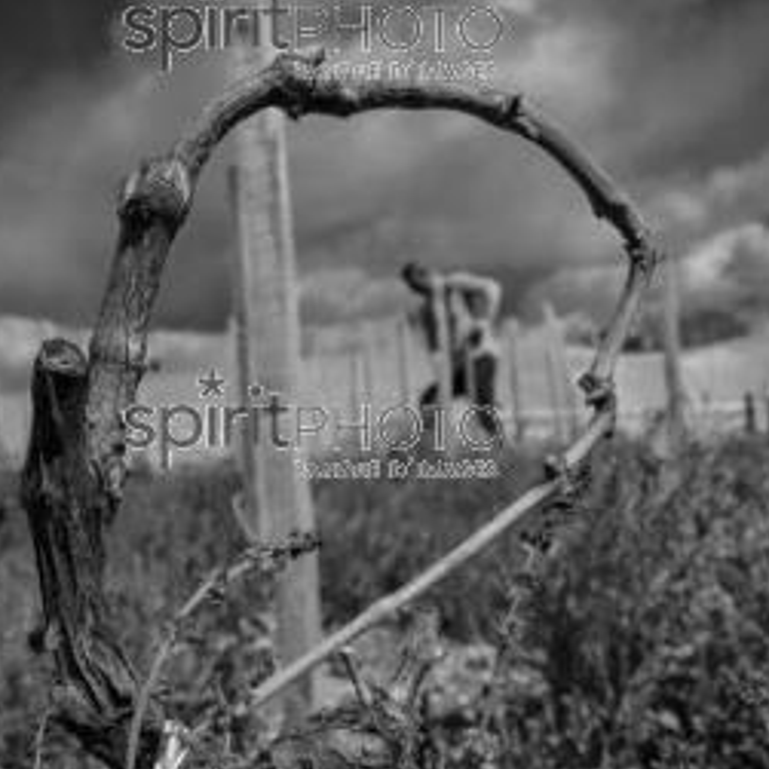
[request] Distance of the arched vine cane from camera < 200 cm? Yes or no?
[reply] yes
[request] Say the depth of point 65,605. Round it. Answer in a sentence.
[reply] The depth is 102 cm.
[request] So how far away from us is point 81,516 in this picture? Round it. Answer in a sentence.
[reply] The camera is 100 cm from point 81,516.
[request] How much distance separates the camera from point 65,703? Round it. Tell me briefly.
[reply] Depth: 103 cm.
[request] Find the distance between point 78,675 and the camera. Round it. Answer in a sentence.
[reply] The camera is 103 cm from point 78,675.
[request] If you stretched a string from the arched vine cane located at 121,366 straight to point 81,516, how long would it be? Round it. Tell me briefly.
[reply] 13 cm
